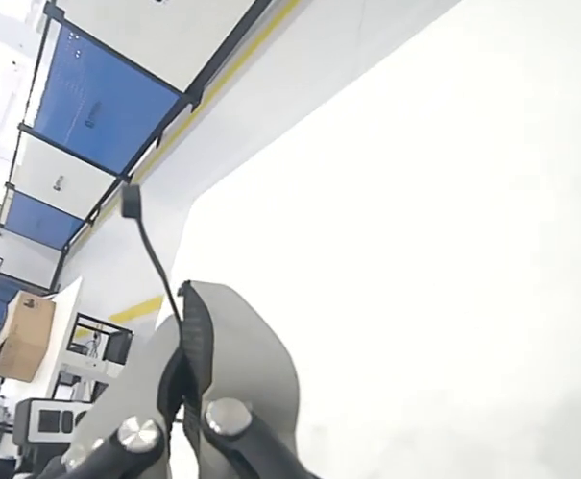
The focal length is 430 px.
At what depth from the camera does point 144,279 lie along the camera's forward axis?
2666 mm

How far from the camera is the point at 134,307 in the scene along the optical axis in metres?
2.60

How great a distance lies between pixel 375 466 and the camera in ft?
0.86

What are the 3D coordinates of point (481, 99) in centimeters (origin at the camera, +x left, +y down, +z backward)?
(-12.3, -8.8, -33.2)

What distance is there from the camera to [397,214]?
0.34m

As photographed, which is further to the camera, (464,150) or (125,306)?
(125,306)

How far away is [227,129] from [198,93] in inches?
26.17

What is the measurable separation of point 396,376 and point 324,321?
86mm

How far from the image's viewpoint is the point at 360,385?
0.984ft

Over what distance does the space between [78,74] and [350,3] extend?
1.96 m

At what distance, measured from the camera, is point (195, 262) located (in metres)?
0.59

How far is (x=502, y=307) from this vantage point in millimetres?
254

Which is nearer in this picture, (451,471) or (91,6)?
(451,471)

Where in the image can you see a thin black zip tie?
(153, 245)

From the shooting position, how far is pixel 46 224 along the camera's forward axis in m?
4.28

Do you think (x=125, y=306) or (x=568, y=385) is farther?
(x=125, y=306)

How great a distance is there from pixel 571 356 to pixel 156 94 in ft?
10.55

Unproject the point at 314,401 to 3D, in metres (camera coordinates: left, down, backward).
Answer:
(-0.017, 0.128, -0.325)
